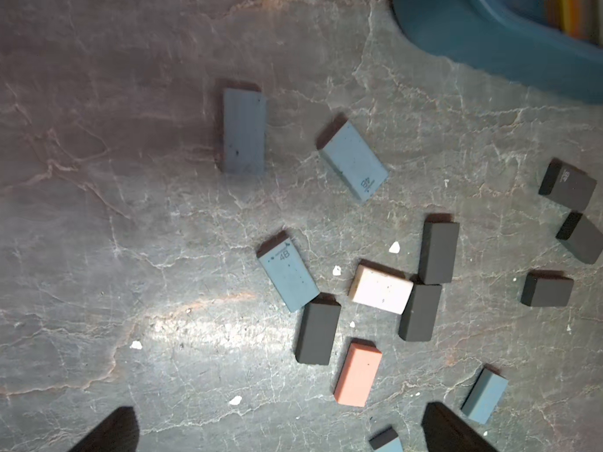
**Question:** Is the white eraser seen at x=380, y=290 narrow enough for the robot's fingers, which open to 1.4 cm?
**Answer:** No.

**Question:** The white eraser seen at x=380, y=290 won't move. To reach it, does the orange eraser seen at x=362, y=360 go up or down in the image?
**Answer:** up

